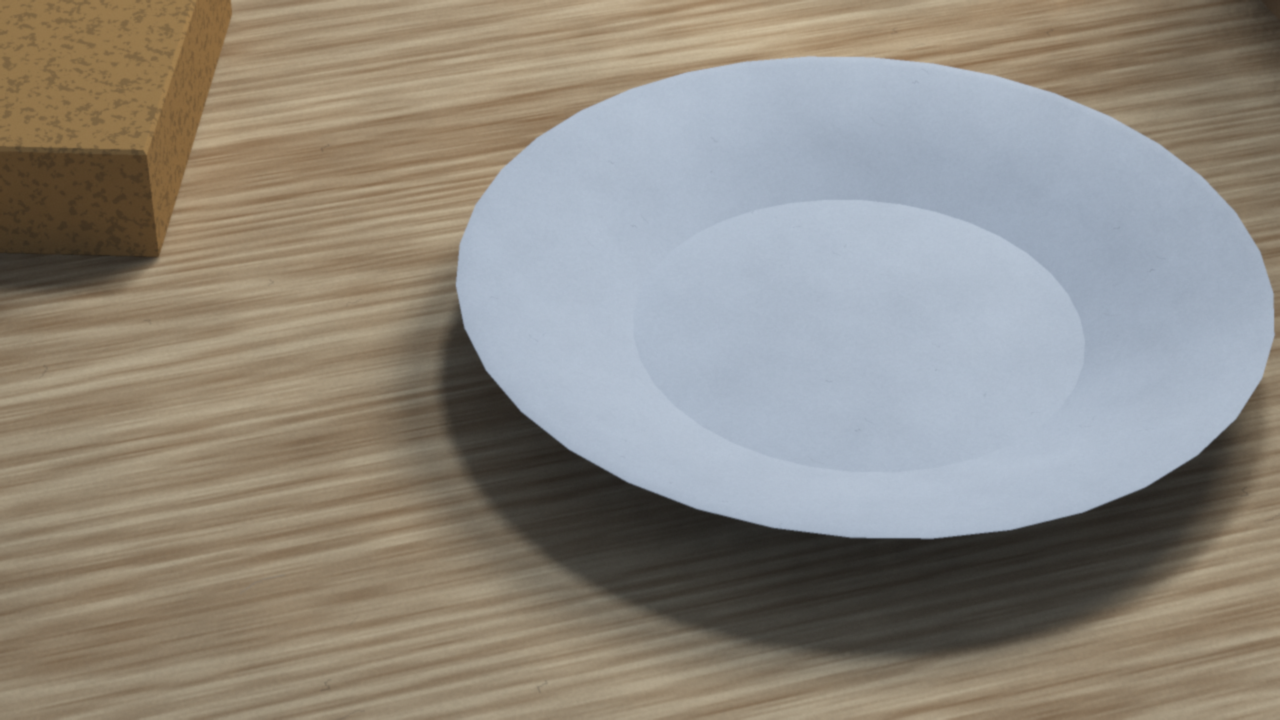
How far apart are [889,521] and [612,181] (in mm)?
130

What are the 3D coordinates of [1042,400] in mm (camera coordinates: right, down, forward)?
(82, 8, 538)

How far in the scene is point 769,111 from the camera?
1.981ft

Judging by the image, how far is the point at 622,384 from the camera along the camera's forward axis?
0.534 metres

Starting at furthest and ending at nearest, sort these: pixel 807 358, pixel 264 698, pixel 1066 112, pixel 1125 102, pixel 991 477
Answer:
pixel 1125 102 > pixel 1066 112 > pixel 807 358 > pixel 991 477 > pixel 264 698

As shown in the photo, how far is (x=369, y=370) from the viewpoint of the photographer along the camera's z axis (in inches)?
21.63

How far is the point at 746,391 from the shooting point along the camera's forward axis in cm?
53.9

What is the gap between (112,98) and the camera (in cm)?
57.9

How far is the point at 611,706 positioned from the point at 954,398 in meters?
0.109

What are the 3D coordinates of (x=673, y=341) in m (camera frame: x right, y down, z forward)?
(0.007, -0.004, 0.552)

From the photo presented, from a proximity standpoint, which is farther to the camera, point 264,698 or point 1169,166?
point 1169,166

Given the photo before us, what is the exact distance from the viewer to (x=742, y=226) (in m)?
0.585

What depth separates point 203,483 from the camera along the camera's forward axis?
0.520 metres

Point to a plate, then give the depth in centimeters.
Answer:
[865,297], 56.5 centimeters

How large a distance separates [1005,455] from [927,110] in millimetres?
113

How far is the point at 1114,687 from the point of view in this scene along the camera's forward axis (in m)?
0.479

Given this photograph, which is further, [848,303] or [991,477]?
[848,303]
